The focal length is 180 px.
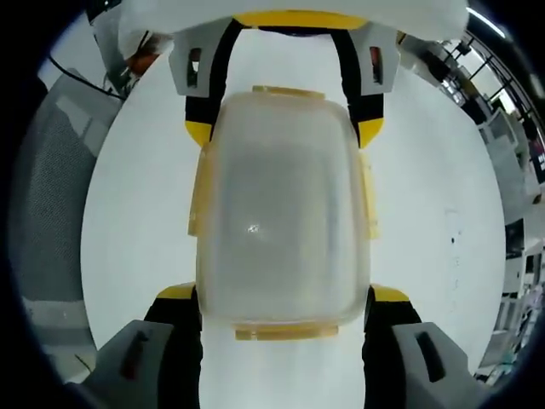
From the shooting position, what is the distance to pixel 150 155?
0.175m

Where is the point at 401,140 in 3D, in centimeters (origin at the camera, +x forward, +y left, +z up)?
(22.4, -19.2, 10.6)

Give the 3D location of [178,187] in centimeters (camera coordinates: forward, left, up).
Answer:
(17.0, 10.7, 2.1)

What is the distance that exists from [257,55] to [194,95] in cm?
26.2

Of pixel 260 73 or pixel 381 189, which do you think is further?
pixel 260 73

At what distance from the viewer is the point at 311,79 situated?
0.761ft

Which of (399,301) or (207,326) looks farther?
(207,326)

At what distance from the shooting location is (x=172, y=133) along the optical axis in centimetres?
18.5

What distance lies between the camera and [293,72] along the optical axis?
23.2cm

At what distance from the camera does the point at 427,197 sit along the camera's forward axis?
0.671 ft

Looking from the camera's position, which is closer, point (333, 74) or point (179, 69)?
point (179, 69)

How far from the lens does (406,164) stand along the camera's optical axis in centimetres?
21.3

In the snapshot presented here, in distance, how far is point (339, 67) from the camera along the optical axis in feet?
0.836

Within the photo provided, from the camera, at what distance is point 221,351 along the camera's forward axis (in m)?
0.134

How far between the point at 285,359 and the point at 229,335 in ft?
0.211

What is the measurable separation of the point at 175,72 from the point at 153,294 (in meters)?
0.197

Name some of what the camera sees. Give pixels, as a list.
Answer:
- container (282, 209)
- table (434, 256)

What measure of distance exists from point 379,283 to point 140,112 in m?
0.405
